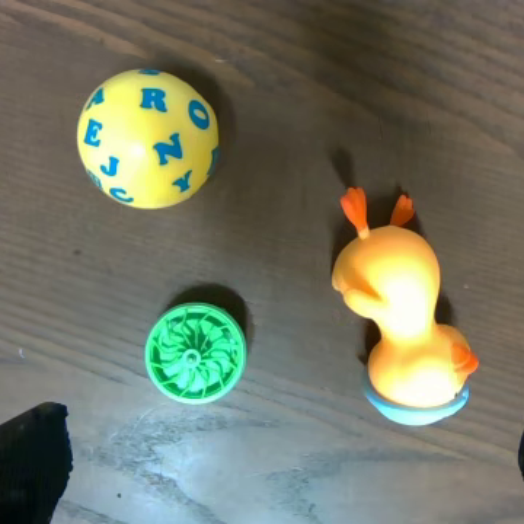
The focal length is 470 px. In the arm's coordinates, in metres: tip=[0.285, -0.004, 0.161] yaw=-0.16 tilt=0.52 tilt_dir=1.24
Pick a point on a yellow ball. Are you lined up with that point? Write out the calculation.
Yellow ball: pixel (147, 121)
Going straight down, the gripper lands at: (257, 338)
Offset right in the picture ≈ -0.049 m
Offset up in the picture ≈ 0.099 m
Picture right, in the arm's axes = (cos(yaw), sin(yaw)) = (cos(-0.16), sin(-0.16)) = (0.987, -0.159)
Picture up, in the arm's axes = (-sin(yaw), cos(yaw)) = (0.159, 0.987)
Move = offset right · picture right + offset up · picture up = -0.049 · (0.987, -0.159) + 0.099 · (0.159, 0.987) = (-0.033, 0.106) m
New position = tip + move = (0.285, -0.004) + (-0.033, 0.106) = (0.252, 0.102) m
Length of the move = √((-0.033)² + 0.106²) = 0.111 m
Lined up (within 0.02 m)? 0.111 ≥ 0.02, so no
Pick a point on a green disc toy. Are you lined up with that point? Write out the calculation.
Green disc toy: pixel (195, 342)
Going straight down, the gripper lands at: (257, 338)
Offset right in the picture ≈ -0.032 m
Offset up in the picture ≈ 0.001 m
Picture right, in the arm's axes = (cos(yaw), sin(yaw)) = (cos(-0.16), sin(-0.16)) = (0.987, -0.159)
Picture up, in the arm's axes = (-sin(yaw), cos(yaw)) = (0.159, 0.987)
Move = offset right · picture right + offset up · picture up = -0.032 · (0.987, -0.159) + 0.001 · (0.159, 0.987) = (-0.031, 0.006) m
New position = tip + move = (0.285, -0.004) + (-0.031, 0.006) = (0.254, 0.002) m
Length of the move = √((-0.031)² + 0.006²) = 0.032 m
Lined up (within 0.02 m)? 0.032 ≥ 0.02, so no
